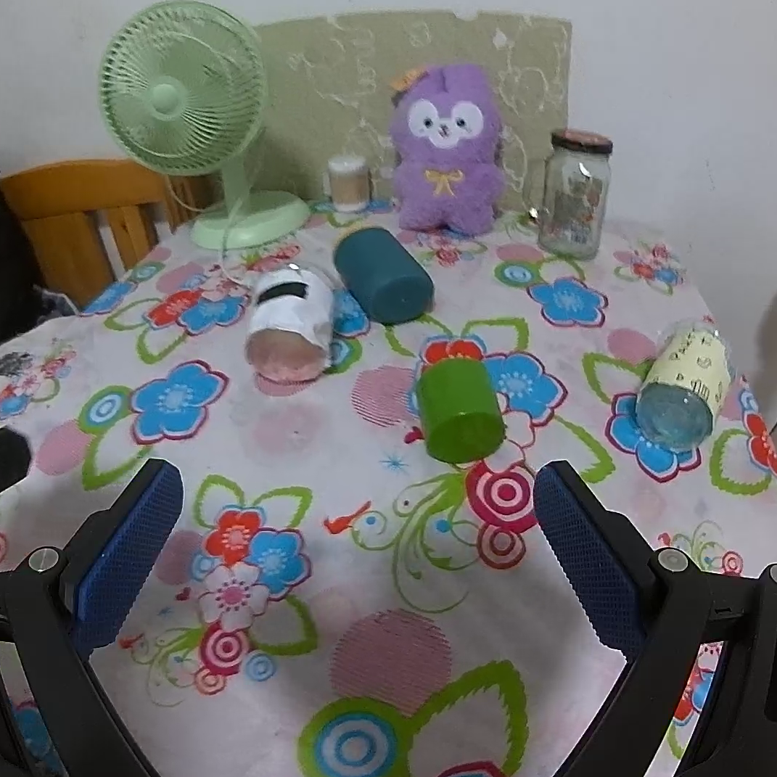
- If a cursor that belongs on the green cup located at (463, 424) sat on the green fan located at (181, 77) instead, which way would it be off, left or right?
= left
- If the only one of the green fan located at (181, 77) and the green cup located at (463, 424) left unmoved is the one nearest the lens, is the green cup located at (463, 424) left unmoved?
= yes
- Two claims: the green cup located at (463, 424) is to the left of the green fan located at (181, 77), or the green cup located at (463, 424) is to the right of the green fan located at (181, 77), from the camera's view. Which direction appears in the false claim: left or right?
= left
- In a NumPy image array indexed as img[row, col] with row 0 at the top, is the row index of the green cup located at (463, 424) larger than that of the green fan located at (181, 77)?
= yes
